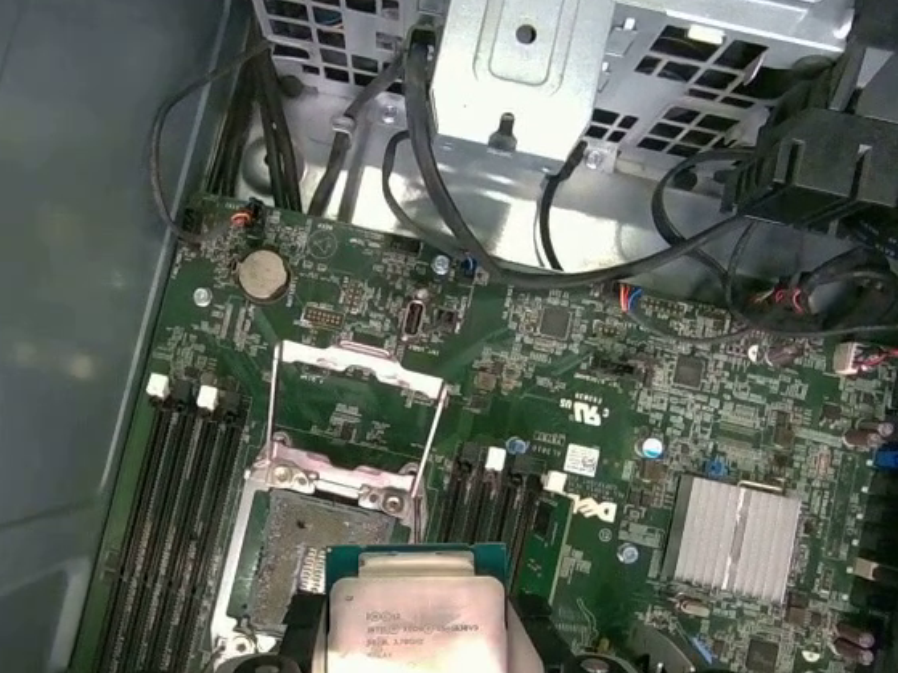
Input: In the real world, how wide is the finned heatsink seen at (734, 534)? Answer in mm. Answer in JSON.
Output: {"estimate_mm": 46}
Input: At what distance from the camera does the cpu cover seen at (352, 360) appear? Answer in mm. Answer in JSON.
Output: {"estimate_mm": 265}
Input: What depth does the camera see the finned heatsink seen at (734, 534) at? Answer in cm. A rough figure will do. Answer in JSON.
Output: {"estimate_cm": 25}
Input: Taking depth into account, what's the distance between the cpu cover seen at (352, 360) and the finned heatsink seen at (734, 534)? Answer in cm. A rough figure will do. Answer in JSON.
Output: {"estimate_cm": 17}
